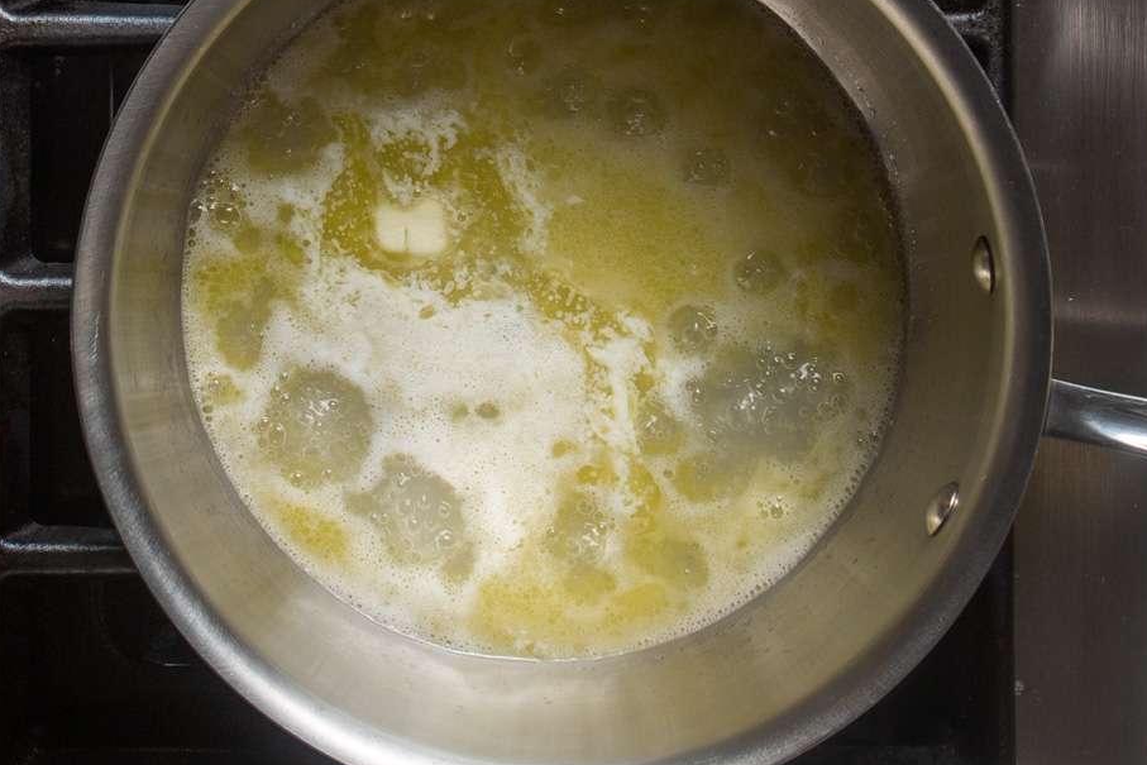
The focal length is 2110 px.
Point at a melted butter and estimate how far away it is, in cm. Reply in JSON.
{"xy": [543, 296], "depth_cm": 53.7}
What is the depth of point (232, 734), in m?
0.55
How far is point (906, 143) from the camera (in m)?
0.52
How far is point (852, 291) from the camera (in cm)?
53.9
